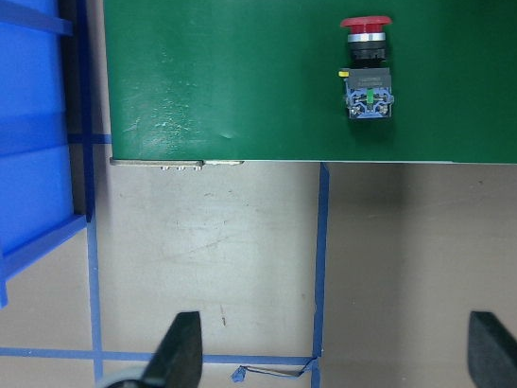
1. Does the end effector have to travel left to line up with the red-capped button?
no
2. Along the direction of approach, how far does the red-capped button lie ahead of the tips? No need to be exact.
around 21 cm
